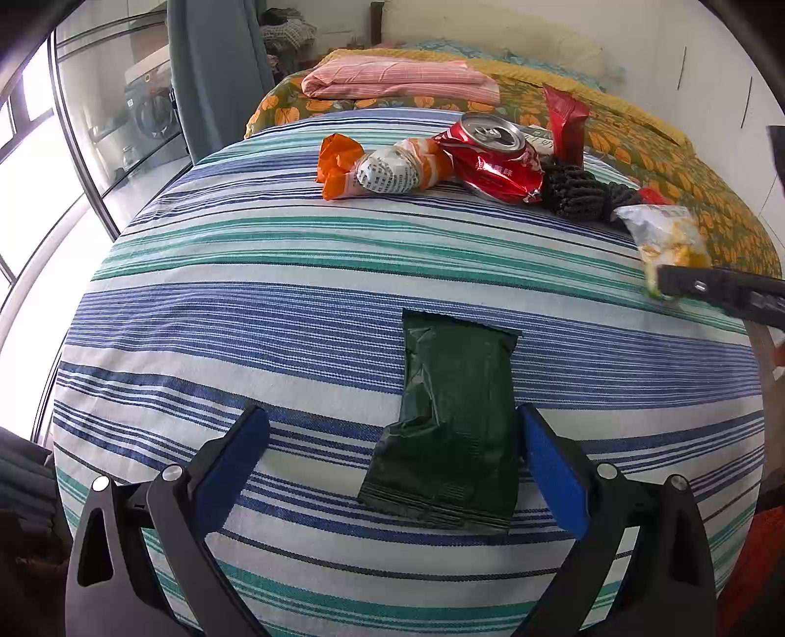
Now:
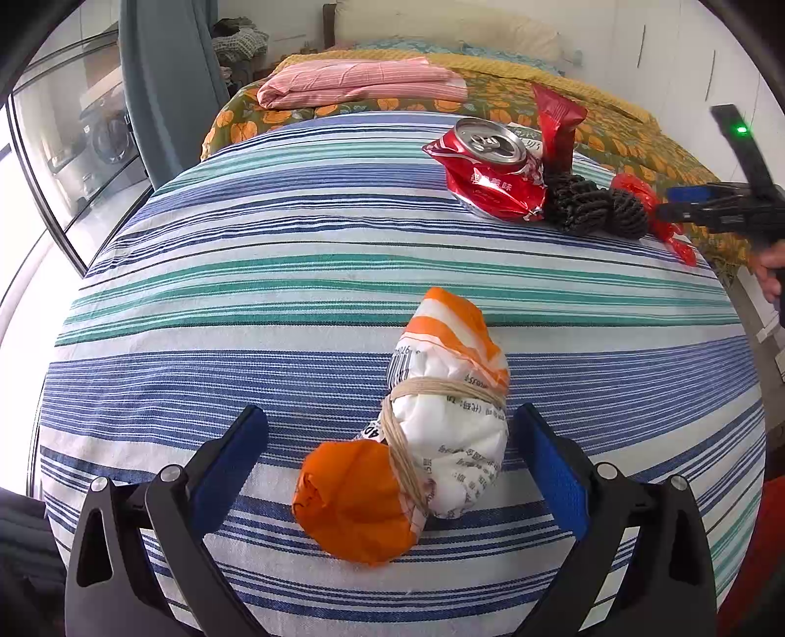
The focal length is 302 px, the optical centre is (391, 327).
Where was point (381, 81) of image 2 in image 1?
[420, 80]
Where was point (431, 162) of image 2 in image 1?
hidden
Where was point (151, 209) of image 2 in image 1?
[194, 175]
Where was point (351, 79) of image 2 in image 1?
[391, 75]
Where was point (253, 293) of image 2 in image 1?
[281, 241]
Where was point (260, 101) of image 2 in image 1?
[304, 89]
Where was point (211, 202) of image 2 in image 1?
[252, 171]
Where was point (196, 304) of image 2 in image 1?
[230, 247]
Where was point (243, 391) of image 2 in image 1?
[259, 312]
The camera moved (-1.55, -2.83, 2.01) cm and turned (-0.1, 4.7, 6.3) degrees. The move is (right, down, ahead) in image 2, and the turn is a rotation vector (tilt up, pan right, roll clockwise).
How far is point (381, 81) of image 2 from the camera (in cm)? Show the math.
In image 1: (420, 80)
Lens distortion: too large to triangulate
Depth: about 36.5 cm
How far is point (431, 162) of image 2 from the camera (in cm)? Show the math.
In image 1: hidden, so can't triangulate
Depth: about 25.1 cm
